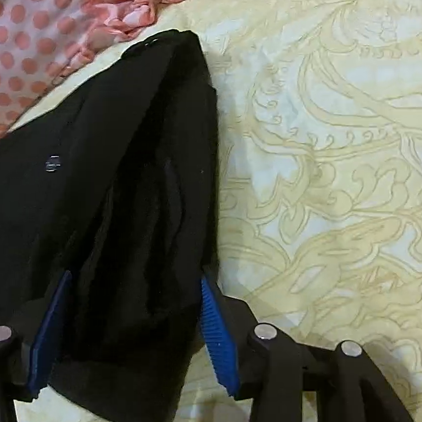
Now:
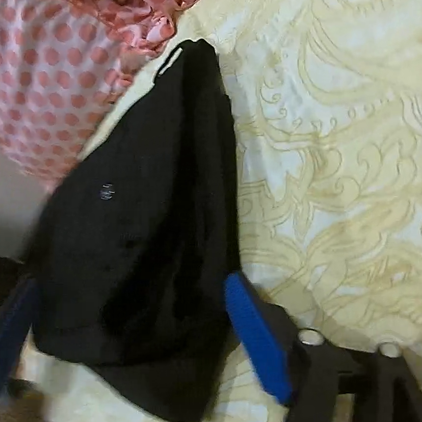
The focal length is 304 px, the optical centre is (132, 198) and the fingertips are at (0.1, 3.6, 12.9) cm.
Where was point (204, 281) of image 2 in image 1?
[178, 272]
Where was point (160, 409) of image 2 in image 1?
[106, 410]
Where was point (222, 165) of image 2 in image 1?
[209, 157]
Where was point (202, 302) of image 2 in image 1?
[165, 294]
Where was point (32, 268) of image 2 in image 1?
out of view
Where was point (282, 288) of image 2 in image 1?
[267, 287]
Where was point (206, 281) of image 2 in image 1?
[180, 273]
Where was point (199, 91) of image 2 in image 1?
[183, 79]
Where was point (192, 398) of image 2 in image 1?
[148, 399]
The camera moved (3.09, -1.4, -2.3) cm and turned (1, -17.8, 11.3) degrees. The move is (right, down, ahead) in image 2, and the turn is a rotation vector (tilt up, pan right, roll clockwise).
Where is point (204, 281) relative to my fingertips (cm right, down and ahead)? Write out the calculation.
Same point in image 1: (178, 272)
Lens distortion: small
Corrected for the turn = (178, 272) rotated by (-1, 17.8, -11.3) degrees = (299, 265)
Shift in x = 299 − 204 = 95 px
Pixels from centre = 299 − 132 = 167 px
Depth = (focal length × move right − pixels from centre × move ahead) / shift = (304 × 3.09 − 167 × (-2.3)) / 95 = (939.36 − (-384.1)) / 95 = 1323.46 / 95 = 13.9 cm
Right of the camera ≈ 3.5 cm
Down from the camera ≈ 4.0 cm
From the fingertips = (right, down, depth) − fingertips = (3.5, 4.0, 13.9) − (0.1, 3.6, 12.9) = (3.4, 0.4, 1.0) cm
Would closing now pinch that exact spot? maybe
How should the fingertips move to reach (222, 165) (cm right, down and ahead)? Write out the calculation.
Same point in image 1: (209, 157)
Lens distortion: small
Corrected for the turn = (209, 157) rotated by (-1, 17.8, -11.3) degrees = (310, 131)
Shift in x = 310 − 222 = 88 px
Pixels from centre = 310 − 132 = 178 px
Depth = (focal length × move right − pixels from centre × move ahead) / shift = (304 × 3.09 − 178 × (-2.3)) / 88 = (939.36 − (-409.4)) / 88 = 1348.76 / 88 = 15.3 cm
Right of the camera ≈ 4.7 cm
Down from the camera ≈ -1.7 cm
From the fingertips = (right, down, depth) − fingertips = (4.7, -1.7, 15.3) − (0.1, 3.6, 12.9) = (4.6, -5.3, 2.4) cm
Would closing now pinch that exact spot? no
